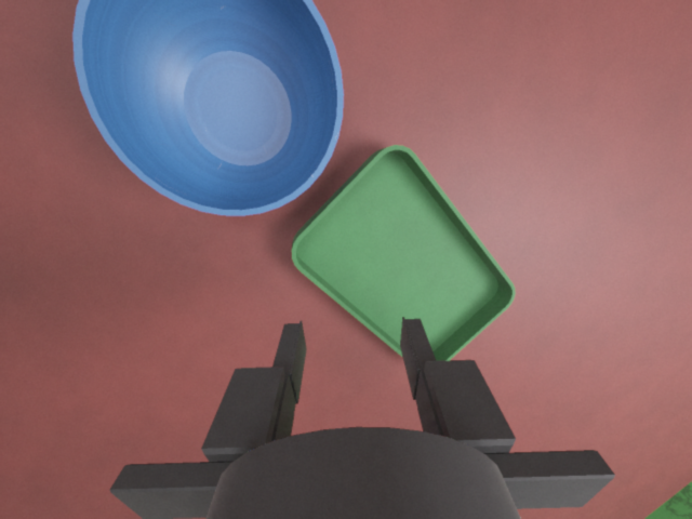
The depth of the tray seen at (402, 255) is 20.2 centimeters.
Looking at the bowl seen at (213, 96) and point (659, 104), what sits nearer the lens is the bowl seen at (213, 96).
Point (147, 83) sits 13.1 centimeters from the camera.
Going straight from the bowl seen at (213, 96) to the tray seen at (402, 255) covers 16.2 centimeters.
Between point (164, 391) and point (42, 291), the one that lies farther from the camera is point (164, 391).
The distance from point (164, 391) to point (101, 127) is 19.2 centimeters.
